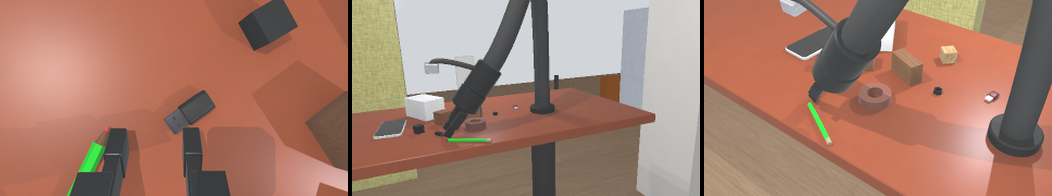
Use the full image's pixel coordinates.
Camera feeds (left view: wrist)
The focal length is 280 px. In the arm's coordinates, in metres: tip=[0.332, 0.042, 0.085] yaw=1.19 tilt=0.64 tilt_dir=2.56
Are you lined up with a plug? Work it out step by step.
Plug: pixel (190, 111)
Going straight down, the gripper lands at: (153, 137)
Gap right in the picture ≈ 0.022 m
Gap up in the picture ≈ 0.017 m
Picture right, in the arm's axes = (cos(yaw), sin(yaw)) = (cos(1.19), sin(1.19)) = (0.372, 0.928)
Picture up, in the arm's axes = (-sin(yaw), cos(yaw)) = (-0.928, 0.372)
Move = gap right * picture right + gap up * picture up = 0.022 * (0.372, 0.928) + 0.017 * (-0.928, 0.372) = (-0.008, 0.027) m
Goal = tip + move = (0.332, 0.042) + (-0.008, 0.027) = (0.324, 0.069) m
Distance to move = sqrt((-0.008)^2 + 0.027^2) = 0.028 m
Lined up (within 0.02 m)? 0.028 >= 0.02, so no
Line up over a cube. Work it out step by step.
Cube: pixel (267, 24)
Going straight down, the gripper lands at: (153, 137)
Gap right in the picture ≈ 0.070 m
Gap up in the picture ≈ 0.070 m
Picture right, in the arm's axes = (cos(yaw), sin(yaw)) = (cos(1.19), sin(1.19)) = (0.372, 0.928)
Picture up, in the arm's axes = (-sin(yaw), cos(yaw)) = (-0.928, 0.372)
Move = gap right * picture right + gap up * picture up = 0.070 * (0.372, 0.928) + 0.070 * (-0.928, 0.372) = (-0.039, 0.091) m
Goal = tip + move = (0.332, 0.042) + (-0.039, 0.091) = (0.293, 0.133) m
Distance to move = sqrt((-0.039)^2 + 0.091^2) = 0.099 m
Already lined up (within 0.02 m)? 0.099 >= 0.02, so no
